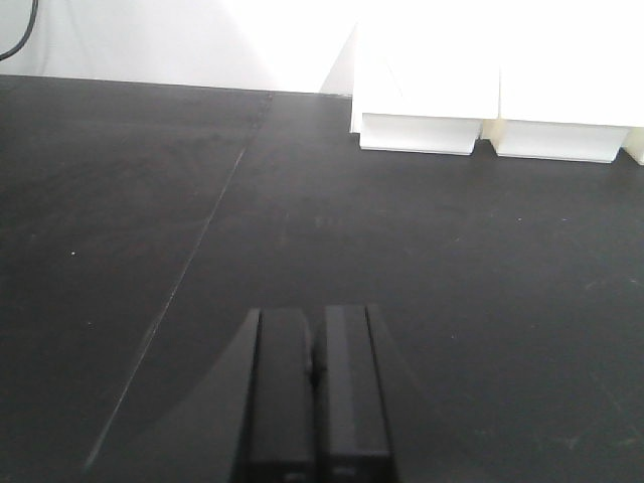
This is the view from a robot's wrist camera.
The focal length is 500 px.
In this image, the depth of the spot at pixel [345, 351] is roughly 9.3 centimetres.
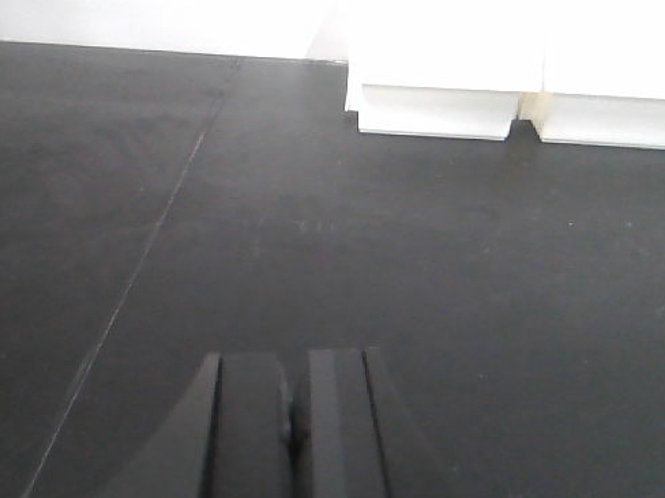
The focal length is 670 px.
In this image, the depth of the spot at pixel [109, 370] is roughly 33.1 centimetres.
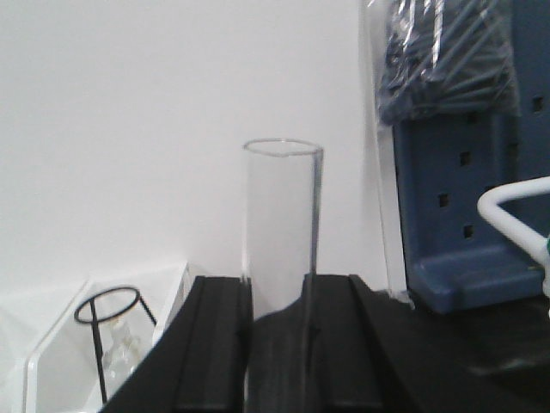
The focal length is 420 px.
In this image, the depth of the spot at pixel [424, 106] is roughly 52.4 centimetres.
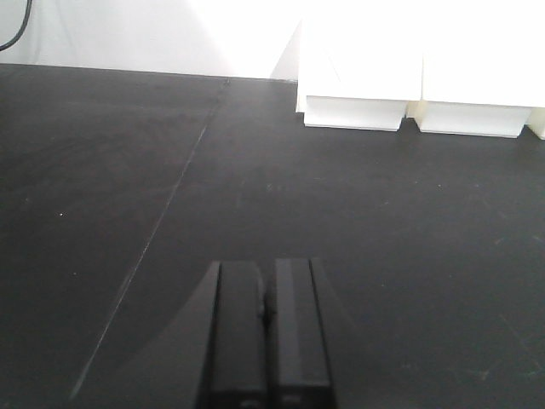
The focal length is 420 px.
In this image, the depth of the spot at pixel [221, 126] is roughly 57.7 centimetres.
